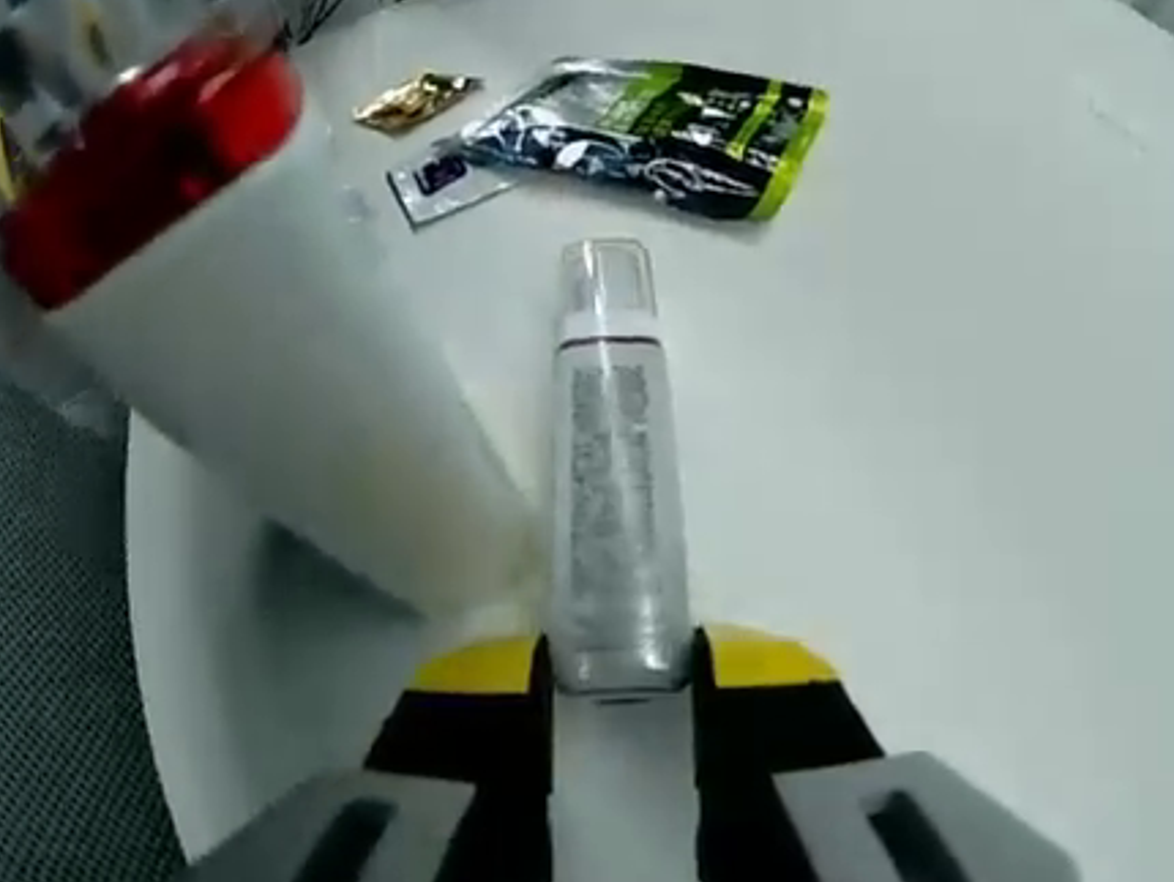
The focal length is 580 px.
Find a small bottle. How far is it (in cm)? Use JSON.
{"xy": [618, 604], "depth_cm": 10.4}
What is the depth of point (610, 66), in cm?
28.4
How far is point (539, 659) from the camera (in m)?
0.10
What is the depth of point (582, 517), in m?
0.12
